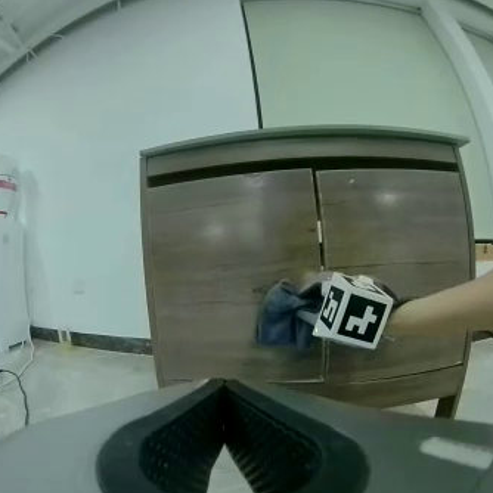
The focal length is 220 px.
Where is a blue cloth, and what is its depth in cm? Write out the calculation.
Location: (279, 323)
Endpoints: (283, 346), (294, 287)
Size in pixels = √((294 - 283)² + (346 - 287)²) = 60 px
Actual size ≈ 11.7 cm
Distance from the camera = focal length · actual size / size in pixels = 220 · 11.7 / 60 = 42.9 cm
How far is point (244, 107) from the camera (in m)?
0.956
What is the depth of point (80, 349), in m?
1.180
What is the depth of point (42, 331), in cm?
128.2
